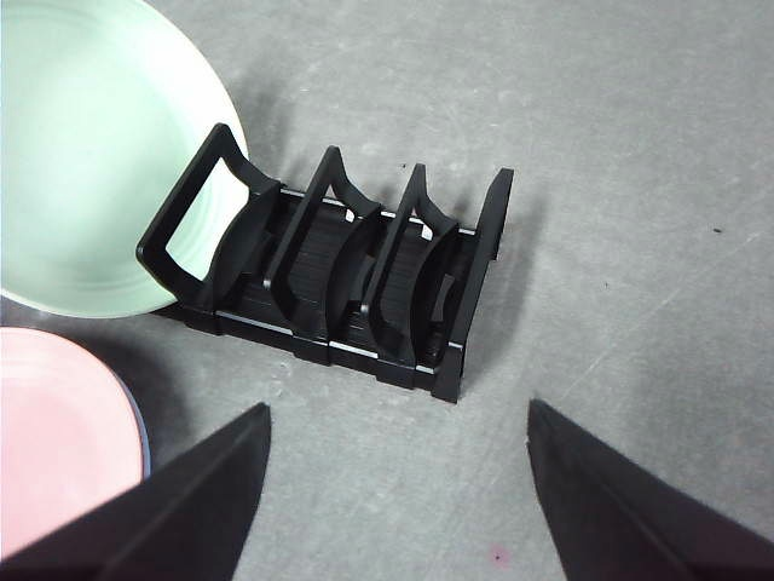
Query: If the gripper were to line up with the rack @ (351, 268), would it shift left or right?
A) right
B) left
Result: B
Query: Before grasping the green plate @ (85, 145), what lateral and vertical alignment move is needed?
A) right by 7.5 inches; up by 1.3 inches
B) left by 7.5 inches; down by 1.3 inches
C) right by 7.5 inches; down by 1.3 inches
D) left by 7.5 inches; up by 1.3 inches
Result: D
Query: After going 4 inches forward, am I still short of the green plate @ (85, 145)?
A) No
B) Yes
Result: B
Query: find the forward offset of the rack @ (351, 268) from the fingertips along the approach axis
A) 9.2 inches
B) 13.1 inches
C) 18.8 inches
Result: A
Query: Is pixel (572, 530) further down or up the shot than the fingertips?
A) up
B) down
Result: B
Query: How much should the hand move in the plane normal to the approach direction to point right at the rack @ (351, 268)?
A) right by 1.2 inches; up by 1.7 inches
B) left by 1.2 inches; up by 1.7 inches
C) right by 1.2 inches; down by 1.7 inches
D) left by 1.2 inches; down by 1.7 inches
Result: D
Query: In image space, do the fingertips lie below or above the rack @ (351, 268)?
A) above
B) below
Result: B
